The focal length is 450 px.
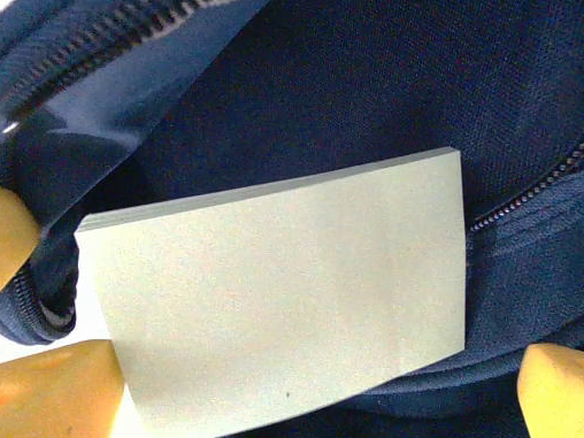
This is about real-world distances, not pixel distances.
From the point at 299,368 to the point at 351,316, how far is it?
17 millimetres

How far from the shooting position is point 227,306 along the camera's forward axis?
98 millimetres

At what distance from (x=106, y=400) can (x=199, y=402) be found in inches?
0.79

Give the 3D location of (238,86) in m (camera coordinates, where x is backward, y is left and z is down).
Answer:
(-0.176, 0.021, -0.052)

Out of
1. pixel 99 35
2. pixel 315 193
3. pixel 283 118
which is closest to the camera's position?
pixel 99 35

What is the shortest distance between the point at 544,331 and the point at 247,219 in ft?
0.269

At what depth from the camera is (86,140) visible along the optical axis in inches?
4.25

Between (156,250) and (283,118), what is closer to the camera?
(156,250)

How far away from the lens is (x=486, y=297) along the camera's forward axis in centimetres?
12.0

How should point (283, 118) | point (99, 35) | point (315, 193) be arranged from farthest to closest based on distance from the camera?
point (283, 118)
point (315, 193)
point (99, 35)

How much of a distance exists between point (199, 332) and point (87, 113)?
0.054 meters

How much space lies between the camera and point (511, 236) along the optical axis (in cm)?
11.4

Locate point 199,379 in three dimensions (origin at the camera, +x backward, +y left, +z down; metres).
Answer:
(-0.101, 0.020, 0.035)

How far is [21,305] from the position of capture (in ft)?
0.406

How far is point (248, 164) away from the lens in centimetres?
17.8

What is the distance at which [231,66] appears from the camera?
0.576 feet

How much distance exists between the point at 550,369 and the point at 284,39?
0.424 ft

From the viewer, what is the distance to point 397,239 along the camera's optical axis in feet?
0.345

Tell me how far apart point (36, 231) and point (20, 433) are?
0.177 ft

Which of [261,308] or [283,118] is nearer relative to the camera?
[261,308]

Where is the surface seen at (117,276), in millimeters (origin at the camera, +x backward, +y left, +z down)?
(-90, 34, 11)

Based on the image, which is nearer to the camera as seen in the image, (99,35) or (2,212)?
(99,35)

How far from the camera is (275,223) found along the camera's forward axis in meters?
0.095
